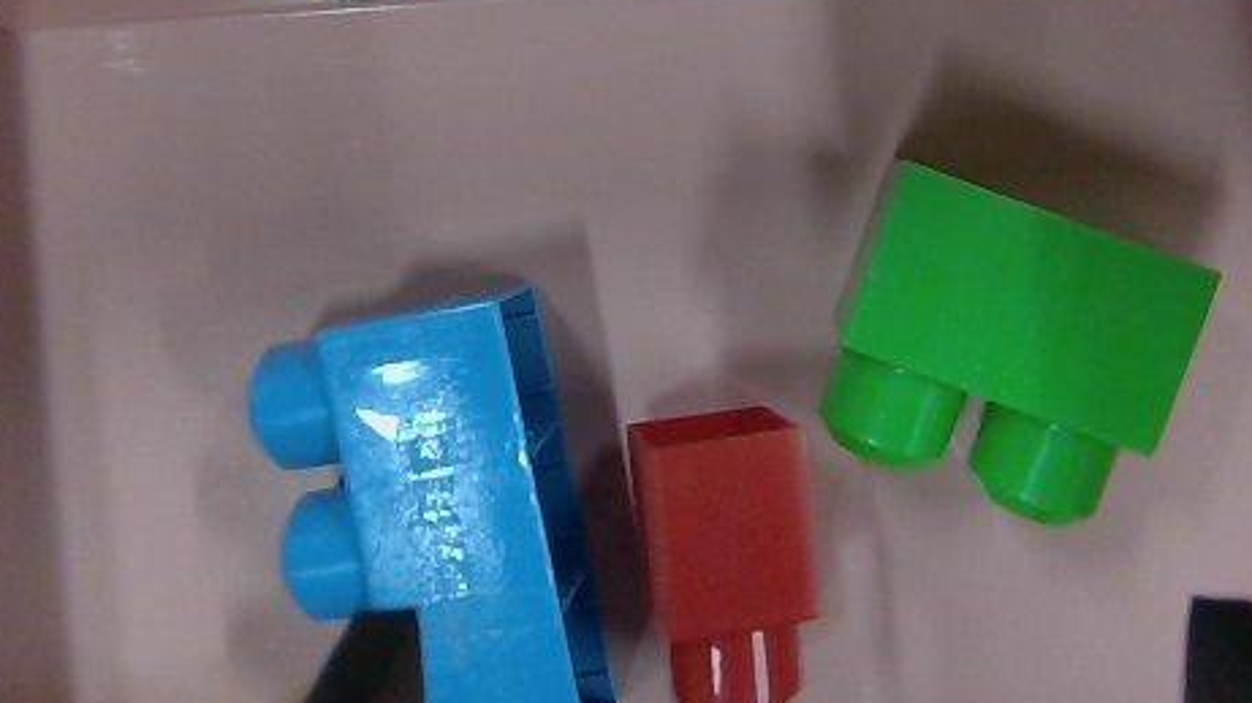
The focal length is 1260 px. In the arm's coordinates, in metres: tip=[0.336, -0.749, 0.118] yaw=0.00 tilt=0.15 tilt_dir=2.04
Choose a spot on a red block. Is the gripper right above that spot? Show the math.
Red block: at (726, 555)
Going straight down, the gripper lands at: (797, 489)
Error right in the image ≈ -0.014 m
Error up in the image ≈ -0.012 m
Image right, in the arm's axes = (cos(yaw), sin(yaw)) = (cos(0.00), sin(0.00)) = (1.000, 0.000)
Image up, in the arm's axes = (-sin(yaw), cos(yaw)) = (0.000, 1.000)
Move = error right · image right + error up · image up = -0.014 · (1.000, 0.000) + (-0.012) · (0.000, 1.000) = (-0.014, -0.012) m
New position = tip + move = (0.336, -0.749) + (-0.014, -0.012) = (0.322, -0.761) m
Length of the move = √((-0.014)² + (-0.012)²) = 0.018 m
Lined up (within 0.02 m)? 0.018 < 0.02, so yes
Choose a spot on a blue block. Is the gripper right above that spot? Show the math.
Blue block: at (460, 549)
Going straight down, the gripper lands at: (797, 489)
Error right in the image ≈ -0.066 m
Error up in the image ≈ -0.010 m
Image right, in the arm's axes = (cos(yaw), sin(yaw)) = (cos(0.00), sin(0.00)) = (1.000, 0.000)
Image up, in the arm's axes = (-sin(yaw), cos(yaw)) = (0.000, 1.000)
Move = error right · image right + error up · image up = -0.066 · (1.000, 0.000) + (-0.010) · (0.000, 1.000) = (-0.066, -0.010) m
New position = tip + move = (0.336, -0.749) + (-0.066, -0.010) = (0.270, -0.759) m
Length of the move = √((-0.066)² + (-0.010)²) = 0.067 m
Lined up (within 0.02 m)? 0.067 ≥ 0.02, so no
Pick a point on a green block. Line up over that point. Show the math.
Green block: at (1022, 337)
Going straight down, the gripper lands at: (797, 489)
Error right in the image ≈ 0.043 m
Error up in the image ≈ 0.029 m
Image right, in the arm's axes = (cos(yaw), sin(yaw)) = (cos(0.00), sin(0.00)) = (1.000, 0.000)
Image up, in the arm's axes = (-sin(yaw), cos(yaw)) = (0.000, 1.000)
Move = error right · image right + error up · image up = 0.043 · (1.000, 0.000) + 0.029 · (0.000, 1.000) = (0.043, 0.029) m
New position = tip + move = (0.336, -0.749) + (0.043, 0.029) = (0.379, -0.720) m
Length of the move = √(0.043² + 0.029²) = 0.052 m
Lined up before the move (within 0.02 m)? 0.052 ≥ 0.02, so no
